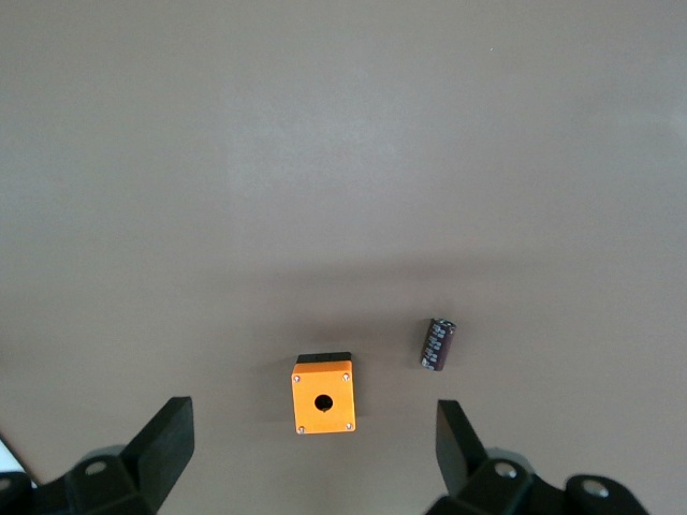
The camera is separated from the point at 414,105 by 49.9 cm.
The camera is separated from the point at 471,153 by 50.8 cm.
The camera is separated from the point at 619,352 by 54.6 cm.
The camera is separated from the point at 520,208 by 51.8 cm.
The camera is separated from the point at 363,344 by 54.6 cm.
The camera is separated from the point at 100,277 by 53.4 cm.
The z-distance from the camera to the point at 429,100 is 49.8 cm.
